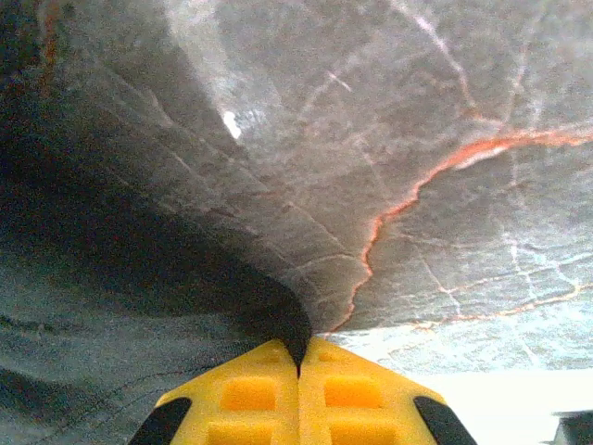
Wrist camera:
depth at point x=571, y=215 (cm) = 6
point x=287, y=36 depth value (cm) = 5
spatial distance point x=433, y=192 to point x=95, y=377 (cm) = 13
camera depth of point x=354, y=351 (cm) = 11
